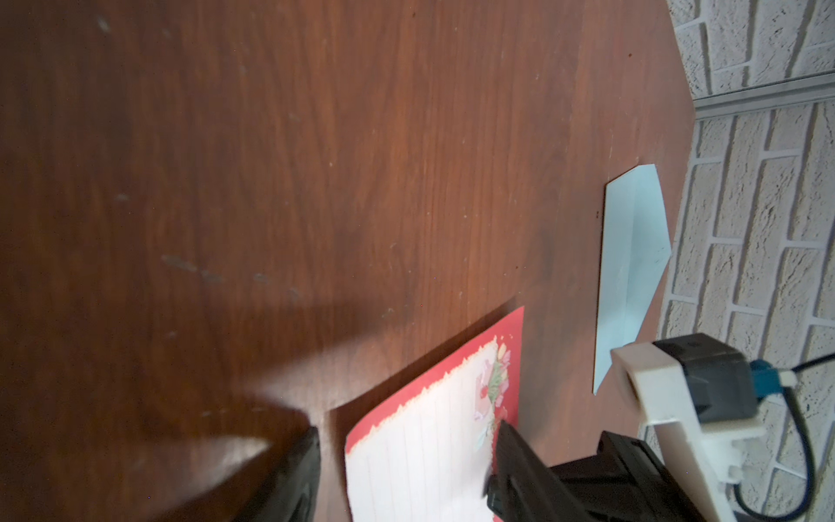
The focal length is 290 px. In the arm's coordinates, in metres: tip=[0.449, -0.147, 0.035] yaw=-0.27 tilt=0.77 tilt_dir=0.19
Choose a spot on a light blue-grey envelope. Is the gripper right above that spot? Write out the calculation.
Light blue-grey envelope: at (636, 234)
Where the gripper would land: (370, 411)
Error right in the image ≈ 0.380 m
Error up in the image ≈ 0.051 m
Image right, in the arm's axes = (cos(yaw), sin(yaw)) = (cos(-0.27), sin(-0.27)) = (0.964, -0.267)
Image up, in the arm's axes = (-sin(yaw), cos(yaw)) = (0.267, 0.964)
Move = error right · image right + error up · image up = 0.380 · (0.964, -0.267) + 0.051 · (0.267, 0.964) = (0.380, -0.052) m
New position = tip + move = (0.449, -0.147) + (0.380, -0.052) = (0.829, -0.199) m
Distance to move = √(0.380² + (-0.052)²) = 0.384 m
Lined up (within 0.02 m)? 0.384 ≥ 0.02, so no
